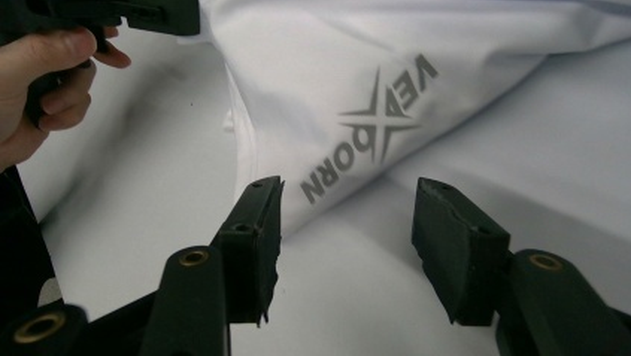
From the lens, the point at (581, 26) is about twelve centimetres away.
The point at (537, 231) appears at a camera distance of eleven centimetres.
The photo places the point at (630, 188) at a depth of ten centimetres.
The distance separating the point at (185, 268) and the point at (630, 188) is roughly thirteen centimetres.
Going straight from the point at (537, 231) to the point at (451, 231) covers six centimetres.
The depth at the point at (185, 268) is six centimetres.
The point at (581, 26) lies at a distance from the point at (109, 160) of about thirty-two centimetres.
